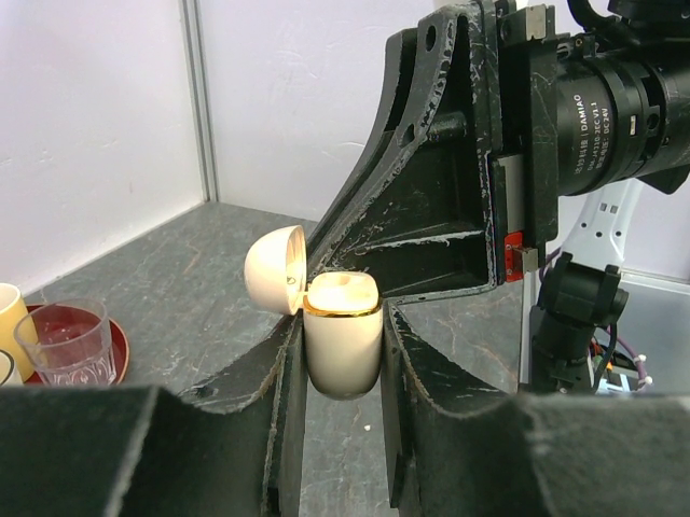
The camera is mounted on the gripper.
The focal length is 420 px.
Point x=10, y=198 — depth? No need to be exact. roughly 0.61m
Next, the distance between point x=233, y=43 and point x=10, y=198. No need to be exact. roughly 0.49m
What's the spatial distance between point x=551, y=365 and point x=153, y=441? No need to be exact. roughly 0.57m
please estimate depth for point x=153, y=441
No need to be exact. roughly 0.04m
Point x=452, y=116 to point x=591, y=295, how far? No need to be exact. roughly 0.41m
Which is more close to camera, point x=233, y=43 or point x=591, y=295? point x=591, y=295
Which is further off, point x=551, y=365 or point x=452, y=116? point x=551, y=365
